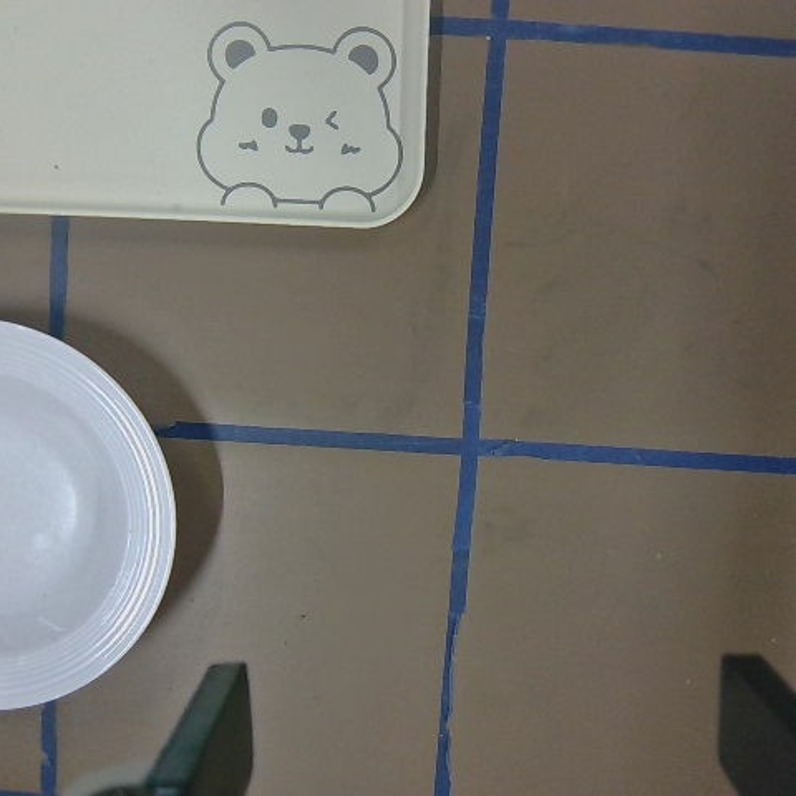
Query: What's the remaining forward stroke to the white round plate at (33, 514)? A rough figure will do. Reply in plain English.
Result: 290 millimetres more.
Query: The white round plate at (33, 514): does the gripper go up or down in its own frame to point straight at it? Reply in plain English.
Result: You'd move down.
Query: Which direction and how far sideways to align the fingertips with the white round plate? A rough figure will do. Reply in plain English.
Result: About 243 millimetres to the left, I think.
